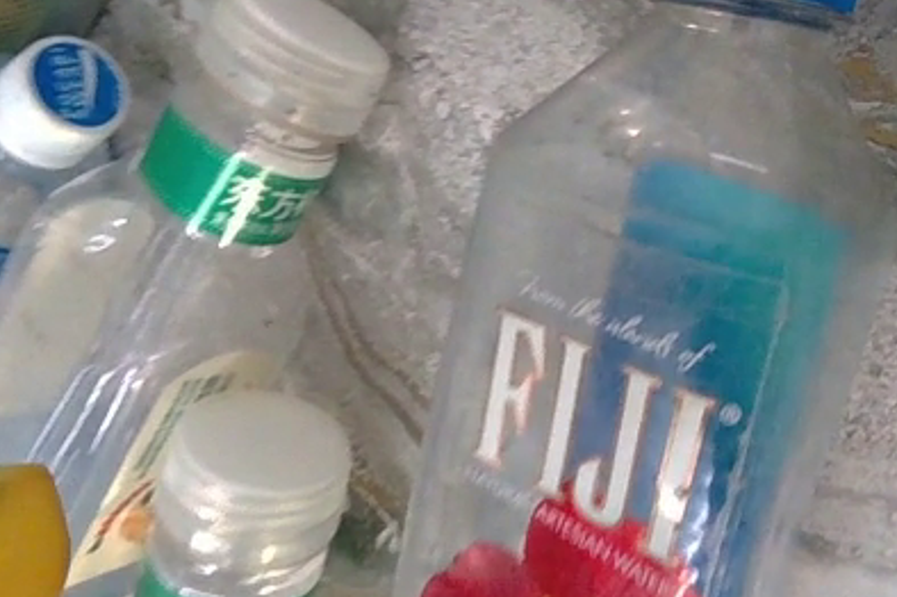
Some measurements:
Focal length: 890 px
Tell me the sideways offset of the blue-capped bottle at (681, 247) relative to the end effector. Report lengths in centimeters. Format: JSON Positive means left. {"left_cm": -2.2}
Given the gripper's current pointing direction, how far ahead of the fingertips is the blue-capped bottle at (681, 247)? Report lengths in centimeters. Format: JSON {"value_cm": 2.5}
